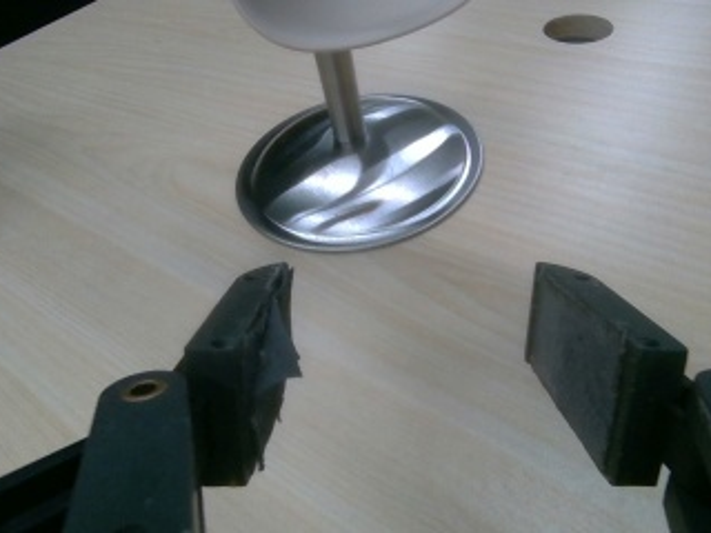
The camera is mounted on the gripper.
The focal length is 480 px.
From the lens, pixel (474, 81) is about 33 cm away.
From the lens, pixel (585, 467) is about 16 cm away.
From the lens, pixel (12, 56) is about 53 cm away.
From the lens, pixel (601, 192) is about 24 cm away.
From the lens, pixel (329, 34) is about 20 cm away.
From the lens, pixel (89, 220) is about 30 cm away.
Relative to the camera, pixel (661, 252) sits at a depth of 21 cm.
